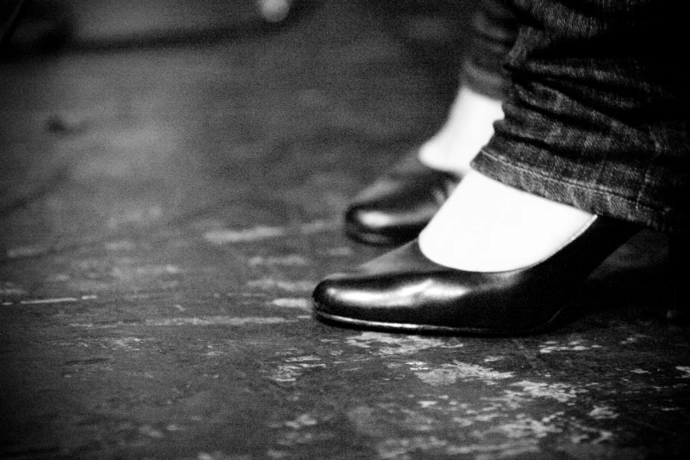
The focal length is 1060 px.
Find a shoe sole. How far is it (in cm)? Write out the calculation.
Location: (437, 328)
Edge pixels: (314, 314), (557, 322)
Size in pixels = √((557 − 314)² + (322 − 314)²) = 243 px
Physical size ≈ 16.4 cm
Depth = focal length × physical size / size in pixels = 1060 × 16.4 / 243 = 71.5 cm
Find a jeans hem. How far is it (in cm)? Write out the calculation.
Location: (577, 194)
Edge pixels: (473, 162), (686, 227)
Size in pixels = √((686 − 473)² + (227 − 162)²) = 223 px
Physical size ≈ 14.4 cm
Depth = focal length × physical size / size in pixels = 1060 × 14.4 / 223 = 68.4 cm
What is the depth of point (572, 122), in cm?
67.5
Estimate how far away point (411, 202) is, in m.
0.885
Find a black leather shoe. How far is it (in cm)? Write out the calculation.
Location: (464, 293)
Edge pixels: (316, 311), (636, 229)
Size in pixels = √((636 − 316)² + (311 − 229)²) = 330 px
Physical size ≈ 22.0 cm
Depth = focal length × physical size / size in pixels = 1060 × 22.0 / 330 = 70.7 cm
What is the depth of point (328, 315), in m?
0.723
